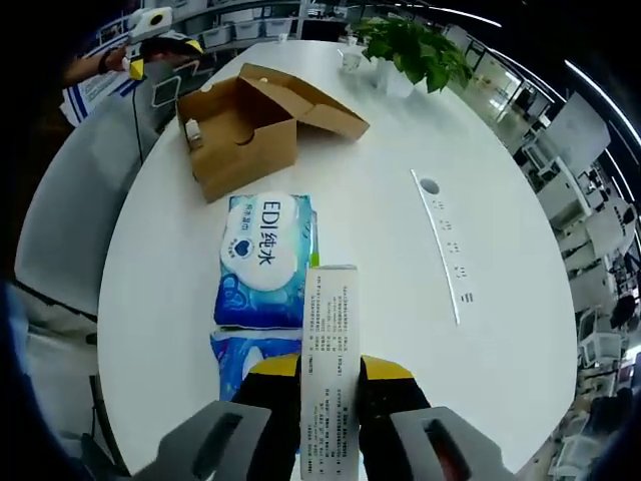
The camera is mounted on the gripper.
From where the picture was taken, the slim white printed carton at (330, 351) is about 89 mm away.
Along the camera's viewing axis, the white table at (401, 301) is 257 mm out.
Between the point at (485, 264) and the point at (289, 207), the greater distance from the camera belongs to the point at (485, 264).
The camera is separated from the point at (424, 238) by 301 mm.
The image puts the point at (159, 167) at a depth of 289 mm.
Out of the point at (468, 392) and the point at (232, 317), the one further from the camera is the point at (468, 392).
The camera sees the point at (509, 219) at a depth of 374 mm.
